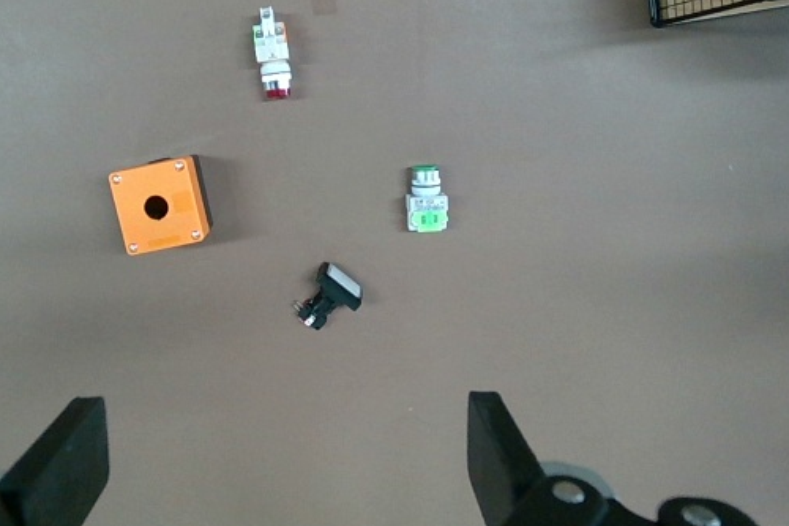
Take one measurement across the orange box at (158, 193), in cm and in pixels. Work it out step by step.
Physical size: about 7.7 cm
Endpoints: (152, 163), (170, 247)
Size in pixels = sqrt((170 - 152)^2 + (247 - 163)^2) = 86 px
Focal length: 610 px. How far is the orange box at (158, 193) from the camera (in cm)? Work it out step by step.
Distance = focal length * physical size / size in pixels = 610 * 7.7 / 86 = 54.6 cm
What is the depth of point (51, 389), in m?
0.628
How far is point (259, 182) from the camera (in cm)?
61.4
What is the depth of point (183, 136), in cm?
60.5
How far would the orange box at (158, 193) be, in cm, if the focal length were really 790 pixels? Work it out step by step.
Distance = focal length * physical size / size in pixels = 790 * 7.7 / 86 = 70.7 cm
